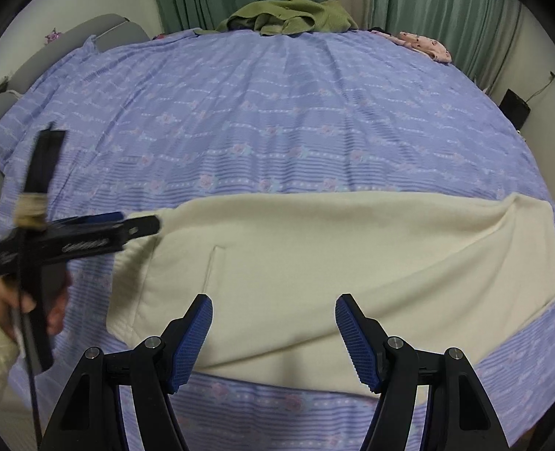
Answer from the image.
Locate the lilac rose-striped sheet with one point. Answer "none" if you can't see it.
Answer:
(271, 122)
